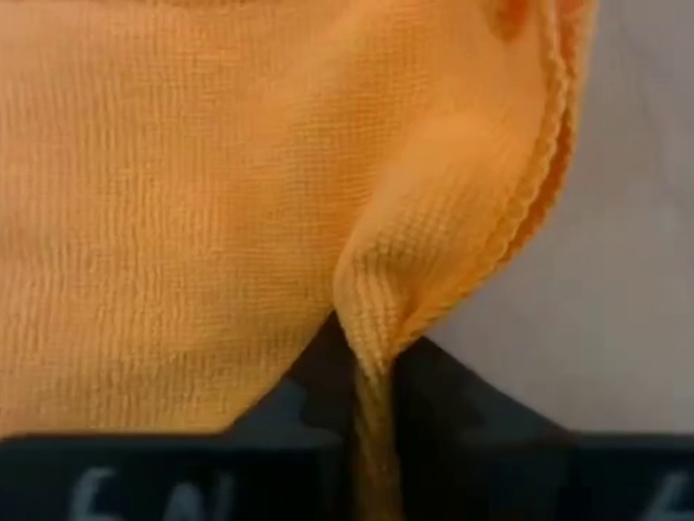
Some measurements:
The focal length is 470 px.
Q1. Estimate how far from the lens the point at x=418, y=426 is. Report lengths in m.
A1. 0.078m.

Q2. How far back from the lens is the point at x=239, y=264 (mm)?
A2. 106mm.

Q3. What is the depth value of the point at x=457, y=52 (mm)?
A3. 111mm.

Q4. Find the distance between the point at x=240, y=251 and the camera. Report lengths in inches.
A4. 4.2in.

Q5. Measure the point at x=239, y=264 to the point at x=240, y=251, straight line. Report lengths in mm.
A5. 3mm.

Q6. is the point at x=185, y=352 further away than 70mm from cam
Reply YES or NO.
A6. YES.

